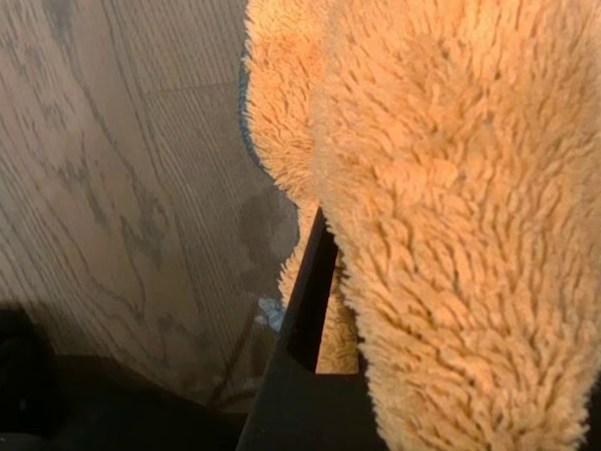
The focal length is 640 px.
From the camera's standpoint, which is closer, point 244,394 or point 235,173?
point 235,173

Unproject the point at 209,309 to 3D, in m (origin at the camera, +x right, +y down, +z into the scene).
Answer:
(-0.076, 0.069, 0.555)

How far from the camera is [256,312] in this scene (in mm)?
552

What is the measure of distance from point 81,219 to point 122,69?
5.12 inches

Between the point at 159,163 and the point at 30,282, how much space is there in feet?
0.53

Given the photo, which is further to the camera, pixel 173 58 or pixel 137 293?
pixel 137 293

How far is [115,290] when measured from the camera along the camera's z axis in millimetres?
555

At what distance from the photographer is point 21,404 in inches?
21.41

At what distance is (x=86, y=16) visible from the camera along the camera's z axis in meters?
0.46

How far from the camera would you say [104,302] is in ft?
1.84

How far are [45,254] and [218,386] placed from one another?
186 mm

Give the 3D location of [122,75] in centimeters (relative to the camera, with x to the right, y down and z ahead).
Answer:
(-12.8, -11.0, 47.2)

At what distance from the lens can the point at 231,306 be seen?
552 millimetres

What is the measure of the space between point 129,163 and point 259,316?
0.16 meters

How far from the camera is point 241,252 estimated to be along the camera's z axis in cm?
52.7

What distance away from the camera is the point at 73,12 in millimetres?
456
